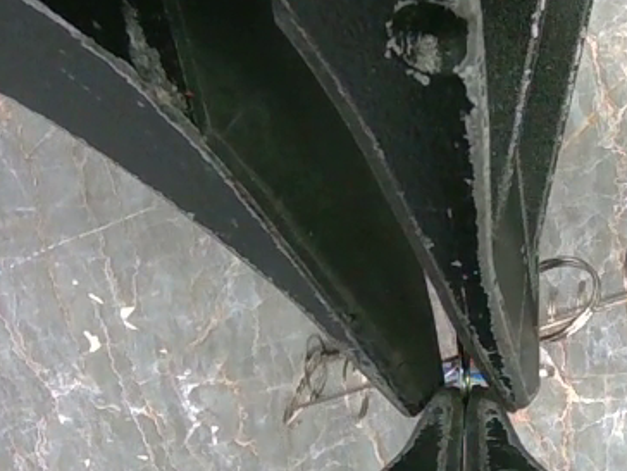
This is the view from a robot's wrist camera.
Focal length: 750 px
Subtracting the depth of point 579,37 from that of point 104,437 gives 28.0 cm.
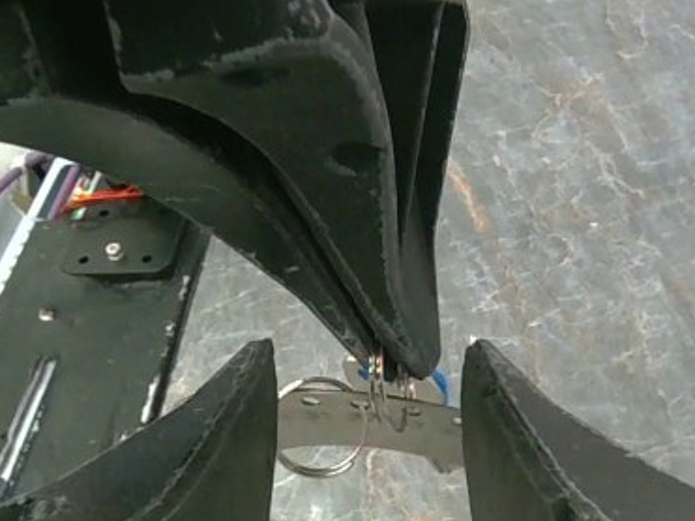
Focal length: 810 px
Subtracting the depth of point 266,83 from that of point 469,233 gives 38.5 cm.
